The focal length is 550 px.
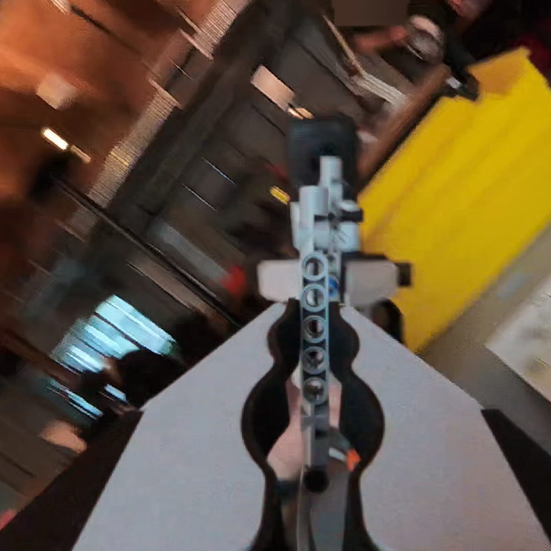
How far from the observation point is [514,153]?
15.39 inches

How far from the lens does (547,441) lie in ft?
0.770

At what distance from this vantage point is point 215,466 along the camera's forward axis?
81 millimetres

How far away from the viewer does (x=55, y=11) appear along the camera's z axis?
5.389 m

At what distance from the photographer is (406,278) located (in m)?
0.270

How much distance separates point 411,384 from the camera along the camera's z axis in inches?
3.80
